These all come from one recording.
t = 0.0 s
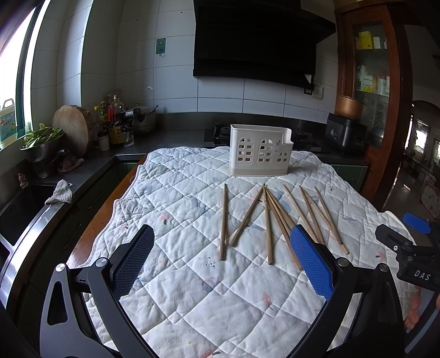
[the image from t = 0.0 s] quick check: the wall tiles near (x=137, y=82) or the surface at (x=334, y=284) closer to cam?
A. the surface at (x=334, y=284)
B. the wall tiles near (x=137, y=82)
A. the surface at (x=334, y=284)
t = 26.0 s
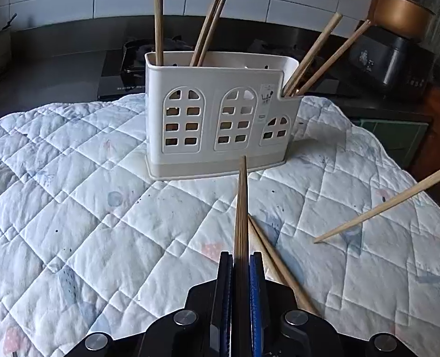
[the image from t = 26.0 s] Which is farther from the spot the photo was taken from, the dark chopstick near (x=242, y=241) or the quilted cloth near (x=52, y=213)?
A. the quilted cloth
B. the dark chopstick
A. the quilted cloth
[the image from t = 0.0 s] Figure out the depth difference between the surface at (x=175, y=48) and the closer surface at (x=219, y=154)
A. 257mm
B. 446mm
A. 257mm
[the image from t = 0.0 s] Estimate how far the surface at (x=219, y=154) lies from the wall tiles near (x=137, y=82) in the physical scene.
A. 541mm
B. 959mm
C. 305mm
B. 959mm
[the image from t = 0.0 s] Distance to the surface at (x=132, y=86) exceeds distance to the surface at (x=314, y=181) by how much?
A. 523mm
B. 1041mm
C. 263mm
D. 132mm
A. 523mm
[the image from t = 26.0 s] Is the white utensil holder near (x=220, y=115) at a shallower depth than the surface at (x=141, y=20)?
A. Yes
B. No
A. Yes
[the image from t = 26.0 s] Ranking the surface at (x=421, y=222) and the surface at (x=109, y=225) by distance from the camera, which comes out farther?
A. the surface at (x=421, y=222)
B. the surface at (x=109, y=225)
A. the surface at (x=421, y=222)
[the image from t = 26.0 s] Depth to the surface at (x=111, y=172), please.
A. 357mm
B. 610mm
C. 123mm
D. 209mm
A. 357mm
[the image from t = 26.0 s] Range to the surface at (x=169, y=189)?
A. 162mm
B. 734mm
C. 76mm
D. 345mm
D. 345mm
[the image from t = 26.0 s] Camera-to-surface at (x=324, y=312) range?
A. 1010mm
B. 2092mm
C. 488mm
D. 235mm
D. 235mm
